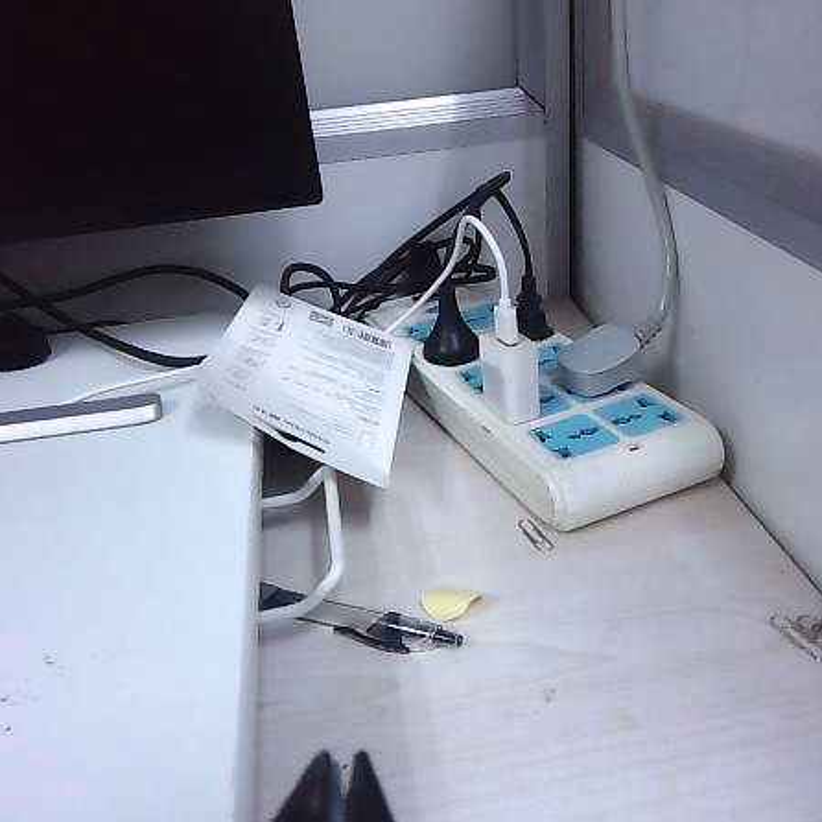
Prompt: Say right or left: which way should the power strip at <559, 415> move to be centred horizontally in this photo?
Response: Left

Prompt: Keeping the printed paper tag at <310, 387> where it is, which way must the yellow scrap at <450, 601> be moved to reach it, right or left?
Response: Left

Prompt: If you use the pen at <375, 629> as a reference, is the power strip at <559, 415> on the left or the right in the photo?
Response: Right

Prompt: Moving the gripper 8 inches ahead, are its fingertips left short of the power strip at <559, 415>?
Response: Yes

